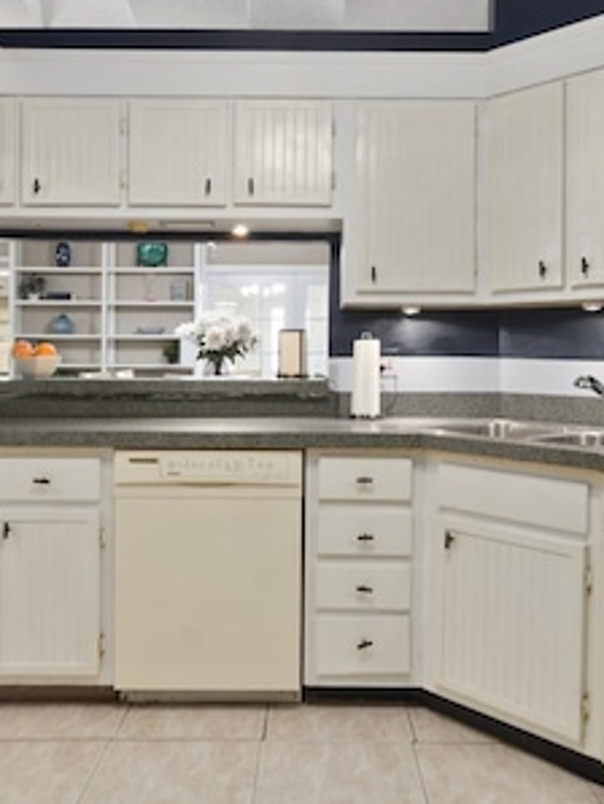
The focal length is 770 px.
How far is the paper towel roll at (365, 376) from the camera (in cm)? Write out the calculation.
Endpoints: (368, 334), (365, 418)
Physical size ~ 32.7 cm
Apparent size = sqrt((368 - 365)**2 + (418 - 334)**2) = 84 px
Depth = focal length * physical size / apparent size = 770 * 32.7 / 84 = 299.8 cm
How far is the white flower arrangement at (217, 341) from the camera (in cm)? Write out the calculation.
Endpoints: (177, 339), (258, 339)
Physical size ~ 33.4 cm
Apparent size = 258 - 177 = 81 px
Depth = focal length * physical size / apparent size = 770 * 33.4 / 81 = 317.5 cm
